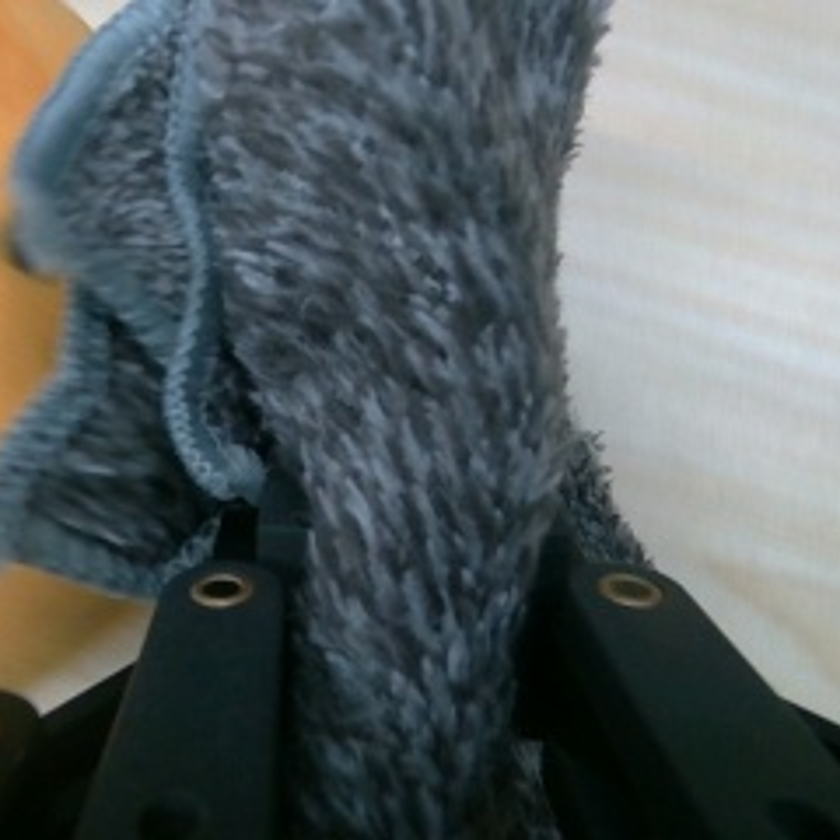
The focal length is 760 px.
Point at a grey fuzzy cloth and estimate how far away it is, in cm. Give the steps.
Pixel: (288, 166)
Edge pixels: (22, 418), (572, 418)
Size in the image = 572 − 22 = 550 px
Actual size ≈ 6.0 cm
Depth = focal length × actual size / size in the image = 760 × 6.0 / 550 = 8.3 cm
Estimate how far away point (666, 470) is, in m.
0.147
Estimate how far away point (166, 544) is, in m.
0.092
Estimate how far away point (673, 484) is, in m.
0.147
